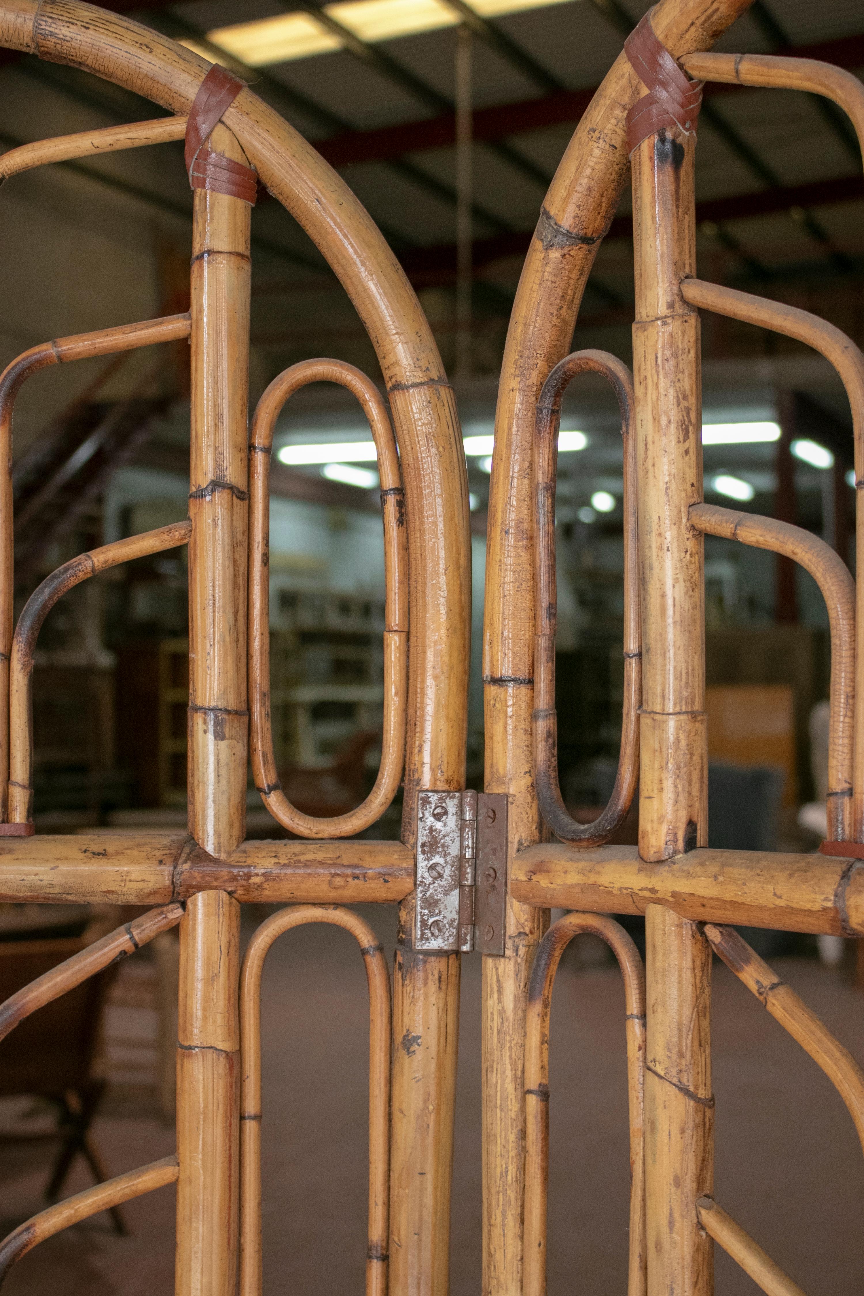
Which is closest to the camera between the spot at 81,1080 and the folding screen hinge joint at 461,872? Answer: The folding screen hinge joint at 461,872, by the look of it.
dist the oval bamboo loop at 551,604 to the folding screen hinge joint at 461,872? Answer: About 0.136 meters apart.
the depth at the oval bamboo loop at 551,604? Answer: It's 0.808 meters away.
How far away from the viewer does the leather wrap on joint at 661,87 sit? Answer: Approximately 0.746 meters.
Guess how far the spot at 456,619 is from the lens. Answer: 0.816 meters, roughly.
Please tell me the depth of the spot at 173,75 as seen from the camera. Answer: 0.809 meters from the camera.
Is the spot at 633,87 less than 2 meters from the camera? Answer: Yes.
